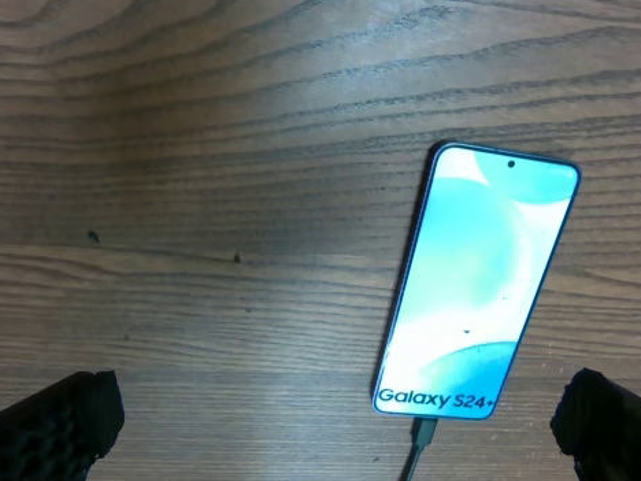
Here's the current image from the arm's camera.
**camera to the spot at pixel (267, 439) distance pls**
around 268 mm

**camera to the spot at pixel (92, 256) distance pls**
around 218 mm

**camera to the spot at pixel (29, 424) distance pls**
around 66 mm

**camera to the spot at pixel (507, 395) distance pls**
around 271 mm

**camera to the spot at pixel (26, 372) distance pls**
around 238 mm

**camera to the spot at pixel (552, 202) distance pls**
around 217 mm

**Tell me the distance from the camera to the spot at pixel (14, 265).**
around 216 mm

